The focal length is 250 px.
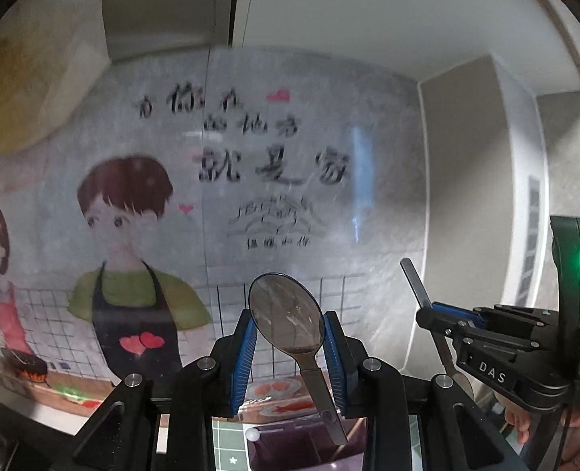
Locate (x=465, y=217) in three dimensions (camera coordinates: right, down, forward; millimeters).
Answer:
(295, -35, 338)

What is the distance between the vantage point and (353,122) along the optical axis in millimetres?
370

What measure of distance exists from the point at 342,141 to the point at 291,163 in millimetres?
95

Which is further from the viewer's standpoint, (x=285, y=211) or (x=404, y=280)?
(x=404, y=280)

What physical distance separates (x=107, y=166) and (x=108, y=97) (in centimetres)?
11.8

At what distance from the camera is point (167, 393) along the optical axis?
0.201 feet

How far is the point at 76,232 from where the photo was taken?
28.3cm

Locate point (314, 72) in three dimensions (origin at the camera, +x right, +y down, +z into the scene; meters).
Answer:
(0.040, -0.270, 0.342)

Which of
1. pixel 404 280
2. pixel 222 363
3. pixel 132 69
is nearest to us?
pixel 222 363

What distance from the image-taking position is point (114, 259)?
30.8 centimetres

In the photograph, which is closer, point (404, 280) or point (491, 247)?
point (491, 247)

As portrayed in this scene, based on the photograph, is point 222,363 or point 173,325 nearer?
point 222,363

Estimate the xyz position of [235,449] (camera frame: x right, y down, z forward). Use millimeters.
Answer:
(-99, 384, 312)

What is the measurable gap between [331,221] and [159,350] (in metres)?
0.360

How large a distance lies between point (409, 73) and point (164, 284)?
576mm

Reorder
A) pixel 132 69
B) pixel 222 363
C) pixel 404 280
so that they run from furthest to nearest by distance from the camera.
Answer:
pixel 404 280 > pixel 132 69 > pixel 222 363

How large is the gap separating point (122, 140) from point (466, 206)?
552 mm

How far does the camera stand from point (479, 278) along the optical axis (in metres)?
0.309

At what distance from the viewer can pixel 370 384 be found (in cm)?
6.8

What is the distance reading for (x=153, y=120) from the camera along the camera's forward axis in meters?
0.295

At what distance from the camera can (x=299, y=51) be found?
0.329m

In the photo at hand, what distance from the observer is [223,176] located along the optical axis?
0.334m

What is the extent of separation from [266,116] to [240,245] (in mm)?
196
